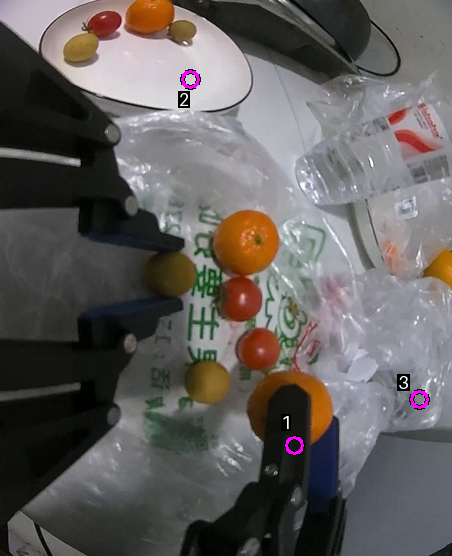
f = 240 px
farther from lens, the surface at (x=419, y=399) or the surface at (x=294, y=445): surface at (x=419, y=399)
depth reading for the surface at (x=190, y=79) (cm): 14.4
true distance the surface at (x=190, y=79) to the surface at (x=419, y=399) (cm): 31.8
